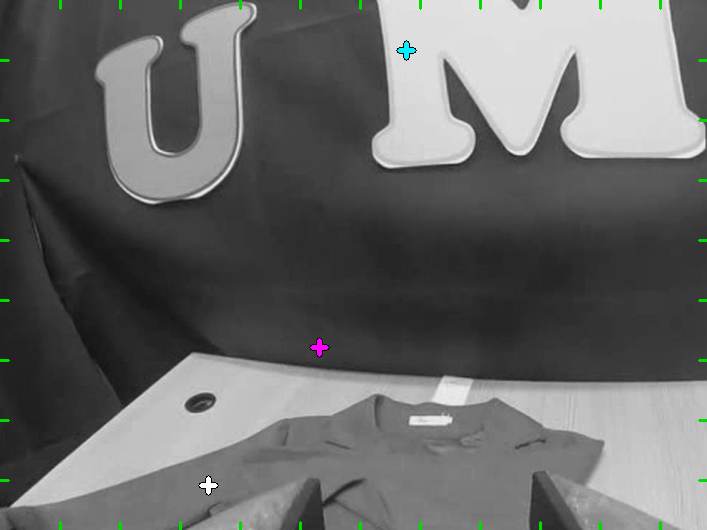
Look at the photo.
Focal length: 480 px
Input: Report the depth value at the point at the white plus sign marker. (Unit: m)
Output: 0.513 meters
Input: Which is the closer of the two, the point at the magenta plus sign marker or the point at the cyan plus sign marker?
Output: The point at the cyan plus sign marker
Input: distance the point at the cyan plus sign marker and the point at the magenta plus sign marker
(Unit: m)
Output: 0.503 meters
